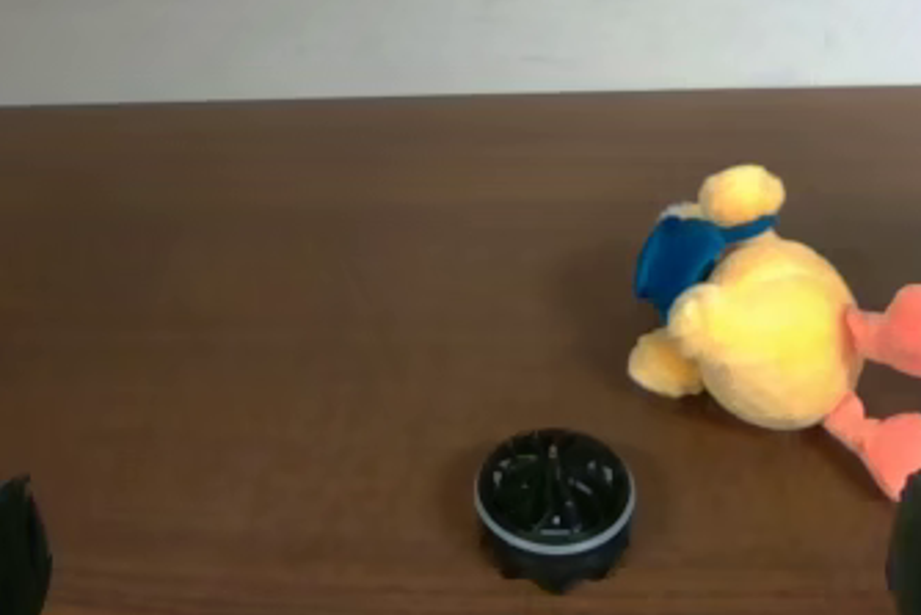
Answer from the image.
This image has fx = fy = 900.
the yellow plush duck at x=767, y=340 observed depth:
30.5 centimeters
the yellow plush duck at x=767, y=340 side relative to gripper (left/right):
right
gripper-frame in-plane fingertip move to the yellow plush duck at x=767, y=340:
10.0 centimeters to the right and 10.3 centimeters down
